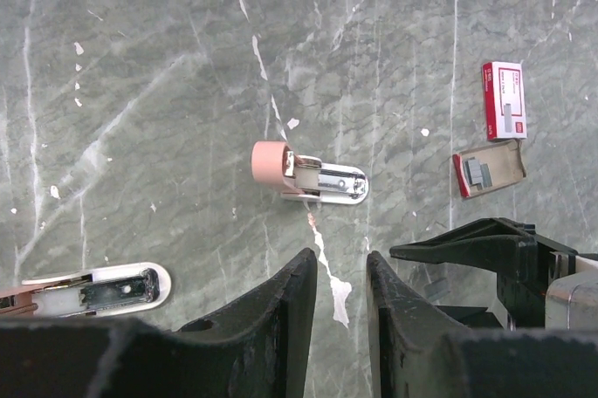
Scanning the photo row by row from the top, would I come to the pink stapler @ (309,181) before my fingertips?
Yep

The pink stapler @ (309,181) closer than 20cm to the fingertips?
Yep

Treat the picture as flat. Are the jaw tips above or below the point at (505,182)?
Below

